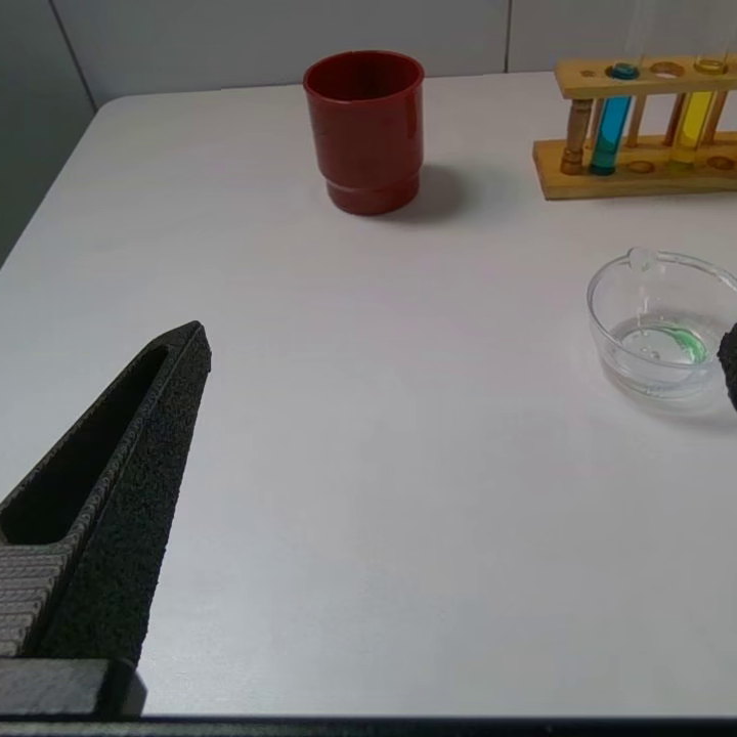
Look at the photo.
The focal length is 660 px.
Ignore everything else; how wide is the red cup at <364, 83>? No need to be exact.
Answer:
The red cup at <364, 83>: about 7 centimeters.
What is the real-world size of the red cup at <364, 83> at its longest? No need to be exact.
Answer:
Best guess, 12 centimeters.
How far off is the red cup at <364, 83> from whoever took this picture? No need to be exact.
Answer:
48 centimeters.
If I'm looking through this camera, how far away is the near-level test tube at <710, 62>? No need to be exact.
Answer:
Its depth is about 44 centimeters.
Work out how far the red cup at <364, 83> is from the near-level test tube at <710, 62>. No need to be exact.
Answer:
I'd say 24 centimeters.
